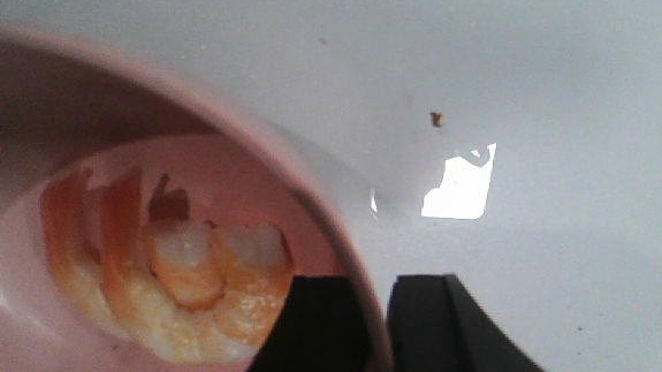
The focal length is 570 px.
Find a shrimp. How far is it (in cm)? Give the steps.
Pixel: (73, 259)
Edges: (59, 178), (92, 320)
Size in pixels = √((92 - 59)² + (320 - 178)²) = 146 px
Real size ≈ 3.9 cm
Distance from the camera = focal length · real size / size in pixels = 570 · 3.9 / 146 = 15.2 cm
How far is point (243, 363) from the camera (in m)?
0.153
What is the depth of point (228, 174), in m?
0.147
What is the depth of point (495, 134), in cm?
15.1
